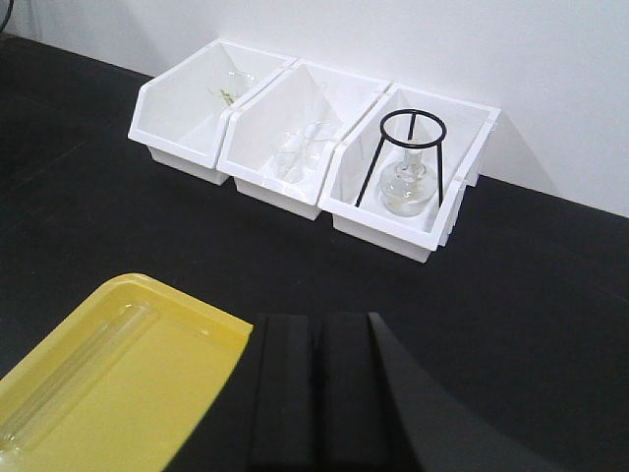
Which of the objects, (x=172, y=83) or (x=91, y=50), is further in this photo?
(x=91, y=50)

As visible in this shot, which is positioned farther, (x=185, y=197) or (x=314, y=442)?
(x=185, y=197)

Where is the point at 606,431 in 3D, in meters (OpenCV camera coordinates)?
(0.277, 0.202, 0.466)

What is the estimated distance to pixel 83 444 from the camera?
1.492ft

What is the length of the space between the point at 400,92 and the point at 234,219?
0.988ft

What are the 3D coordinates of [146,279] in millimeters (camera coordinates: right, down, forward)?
(-191, 69, 554)

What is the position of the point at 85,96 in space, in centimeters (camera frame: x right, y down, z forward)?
(-42.5, -22.8, 90.7)

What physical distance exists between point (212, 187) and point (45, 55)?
59.7cm

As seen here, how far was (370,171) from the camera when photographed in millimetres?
633

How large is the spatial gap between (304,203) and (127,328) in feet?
0.86

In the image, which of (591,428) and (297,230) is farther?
(297,230)

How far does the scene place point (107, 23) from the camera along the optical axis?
0.93m

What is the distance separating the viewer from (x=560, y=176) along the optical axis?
0.69 meters

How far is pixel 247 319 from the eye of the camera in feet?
1.82

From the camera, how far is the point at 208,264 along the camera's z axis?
61.3 centimetres

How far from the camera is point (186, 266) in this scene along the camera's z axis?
610 millimetres

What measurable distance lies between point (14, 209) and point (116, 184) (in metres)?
0.14

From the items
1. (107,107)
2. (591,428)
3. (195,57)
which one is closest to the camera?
(591,428)

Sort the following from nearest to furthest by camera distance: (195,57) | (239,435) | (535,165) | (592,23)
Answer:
(239,435) < (592,23) < (535,165) < (195,57)

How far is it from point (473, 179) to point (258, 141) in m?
0.32

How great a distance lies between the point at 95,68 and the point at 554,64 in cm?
83.7

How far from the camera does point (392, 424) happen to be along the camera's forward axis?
7.9cm

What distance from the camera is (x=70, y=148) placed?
31.07 inches
